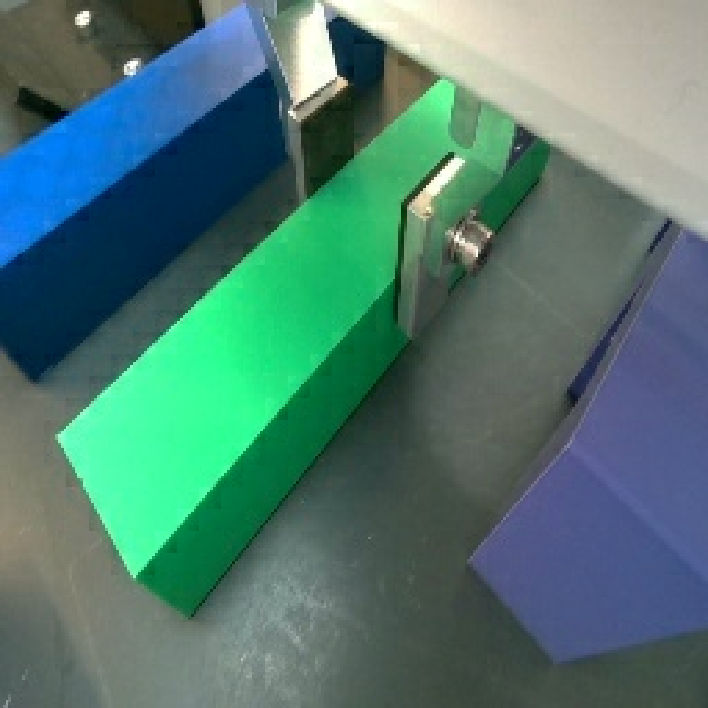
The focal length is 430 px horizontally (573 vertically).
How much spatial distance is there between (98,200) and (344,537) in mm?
114

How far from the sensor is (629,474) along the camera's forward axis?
72mm

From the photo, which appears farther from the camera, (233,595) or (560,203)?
(560,203)

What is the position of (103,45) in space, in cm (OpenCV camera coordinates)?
(-13.0, -12.4, 23.0)

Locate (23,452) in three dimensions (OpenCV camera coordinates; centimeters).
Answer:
(-10.8, 2.5, 14.2)

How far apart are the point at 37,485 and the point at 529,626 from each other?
154 mm

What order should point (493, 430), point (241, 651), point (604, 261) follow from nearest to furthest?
point (241, 651), point (493, 430), point (604, 261)

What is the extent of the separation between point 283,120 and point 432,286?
68mm

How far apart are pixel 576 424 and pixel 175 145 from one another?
5.65 inches

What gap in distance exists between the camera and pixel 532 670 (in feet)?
0.39

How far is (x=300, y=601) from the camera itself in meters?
0.12

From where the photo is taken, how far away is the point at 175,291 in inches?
6.70

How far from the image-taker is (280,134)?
0.627 feet

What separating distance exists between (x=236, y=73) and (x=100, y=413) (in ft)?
0.36

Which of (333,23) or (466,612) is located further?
(333,23)

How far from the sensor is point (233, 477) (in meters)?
0.12

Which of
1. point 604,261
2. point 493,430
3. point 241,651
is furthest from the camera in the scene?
point 604,261

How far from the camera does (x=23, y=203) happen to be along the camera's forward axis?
138 millimetres

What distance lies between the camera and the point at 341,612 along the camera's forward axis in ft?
0.41

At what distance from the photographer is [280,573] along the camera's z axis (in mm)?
128

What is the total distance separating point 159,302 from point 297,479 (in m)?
0.08

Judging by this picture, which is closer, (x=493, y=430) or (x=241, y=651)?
(x=241, y=651)

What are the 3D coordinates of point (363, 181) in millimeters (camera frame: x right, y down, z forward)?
(6, -48, 159)
